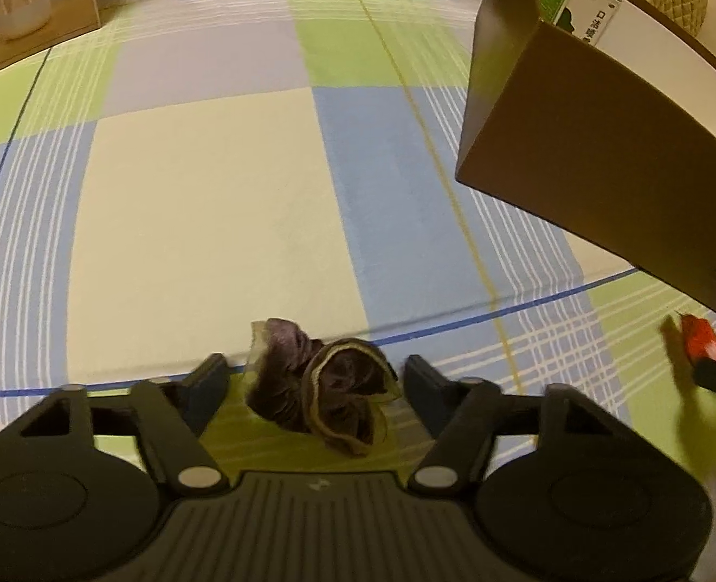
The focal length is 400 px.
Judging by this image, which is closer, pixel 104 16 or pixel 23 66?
pixel 23 66

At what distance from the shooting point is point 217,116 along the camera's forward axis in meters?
0.222

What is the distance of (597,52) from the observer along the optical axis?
13.2cm

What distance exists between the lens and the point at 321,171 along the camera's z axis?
220 mm

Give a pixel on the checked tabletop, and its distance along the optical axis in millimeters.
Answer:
[200, 224], 193 millimeters

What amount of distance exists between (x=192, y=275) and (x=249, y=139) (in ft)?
0.302

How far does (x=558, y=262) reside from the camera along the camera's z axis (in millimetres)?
230

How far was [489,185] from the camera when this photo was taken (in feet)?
0.759

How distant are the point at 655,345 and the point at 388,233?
20.4cm

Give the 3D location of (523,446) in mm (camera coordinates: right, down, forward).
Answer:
(82, 77, 176)

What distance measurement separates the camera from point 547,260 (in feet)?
0.750

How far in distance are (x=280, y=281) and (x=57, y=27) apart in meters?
0.300

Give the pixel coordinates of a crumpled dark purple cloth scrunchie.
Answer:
[324, 397]

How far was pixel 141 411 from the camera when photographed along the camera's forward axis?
79 mm

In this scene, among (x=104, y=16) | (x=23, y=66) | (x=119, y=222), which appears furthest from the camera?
(x=104, y=16)

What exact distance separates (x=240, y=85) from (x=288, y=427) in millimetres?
215

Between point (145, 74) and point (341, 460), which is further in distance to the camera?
point (145, 74)

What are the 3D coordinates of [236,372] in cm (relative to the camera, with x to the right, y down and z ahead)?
(-5.3, 3.7, 17.1)

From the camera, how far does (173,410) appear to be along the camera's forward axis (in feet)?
0.270
